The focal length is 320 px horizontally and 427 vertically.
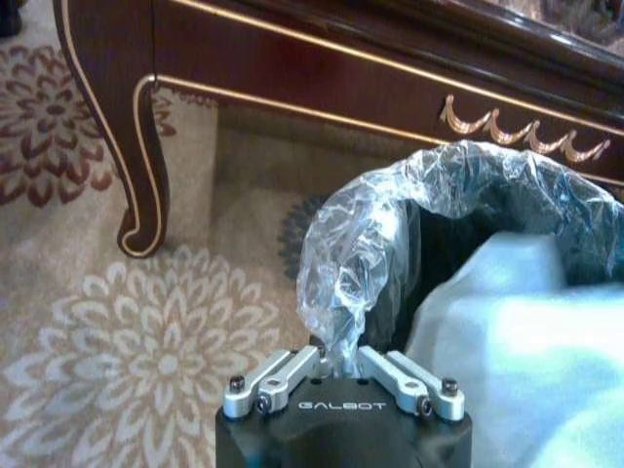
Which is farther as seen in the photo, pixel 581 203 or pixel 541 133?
pixel 541 133

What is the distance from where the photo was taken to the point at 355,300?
161mm

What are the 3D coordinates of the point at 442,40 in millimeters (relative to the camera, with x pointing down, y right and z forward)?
(-244, 209, 526)

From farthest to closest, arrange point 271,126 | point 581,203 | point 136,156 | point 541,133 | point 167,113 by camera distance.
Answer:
point 271,126, point 167,113, point 541,133, point 136,156, point 581,203

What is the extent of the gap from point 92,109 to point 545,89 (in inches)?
31.81

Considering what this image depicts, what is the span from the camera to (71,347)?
0.53 meters

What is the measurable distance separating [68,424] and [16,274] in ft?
0.84

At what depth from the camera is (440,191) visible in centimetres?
20.9

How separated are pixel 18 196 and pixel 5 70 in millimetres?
402

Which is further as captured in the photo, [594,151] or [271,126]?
[271,126]

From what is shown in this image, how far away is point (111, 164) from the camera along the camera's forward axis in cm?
78.1

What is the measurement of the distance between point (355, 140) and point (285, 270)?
23.76 inches

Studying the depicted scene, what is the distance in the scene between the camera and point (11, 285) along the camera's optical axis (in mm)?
559

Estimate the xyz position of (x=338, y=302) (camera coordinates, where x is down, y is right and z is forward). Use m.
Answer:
(0.026, 0.011, 0.160)

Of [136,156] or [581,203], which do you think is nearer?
[581,203]

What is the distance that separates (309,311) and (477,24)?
1.663 feet

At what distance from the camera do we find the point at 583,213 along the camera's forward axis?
0.20m

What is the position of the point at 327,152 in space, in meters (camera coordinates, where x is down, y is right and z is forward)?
(-0.216, 0.036, 1.101)

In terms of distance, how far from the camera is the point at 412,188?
20.2 cm

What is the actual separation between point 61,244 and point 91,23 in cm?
36.5

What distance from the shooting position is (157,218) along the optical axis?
614 mm

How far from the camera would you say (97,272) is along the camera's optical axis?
2.019 ft

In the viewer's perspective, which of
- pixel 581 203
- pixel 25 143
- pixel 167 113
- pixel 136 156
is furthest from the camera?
pixel 167 113
